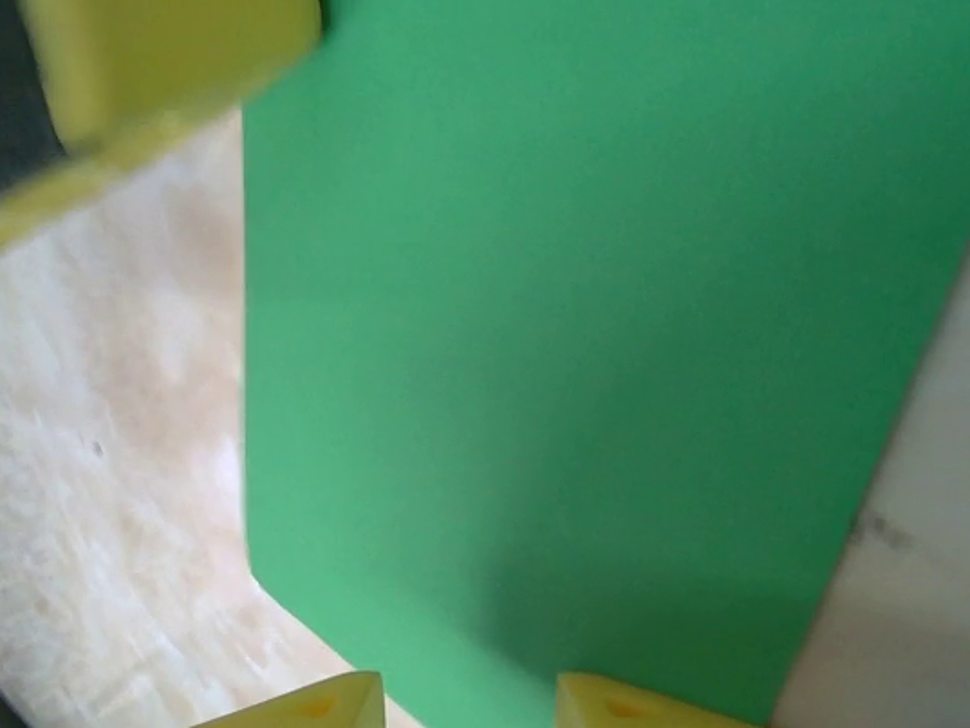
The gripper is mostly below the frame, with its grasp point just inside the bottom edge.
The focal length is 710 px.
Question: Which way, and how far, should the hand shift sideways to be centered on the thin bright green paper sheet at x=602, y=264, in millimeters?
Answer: right: 13

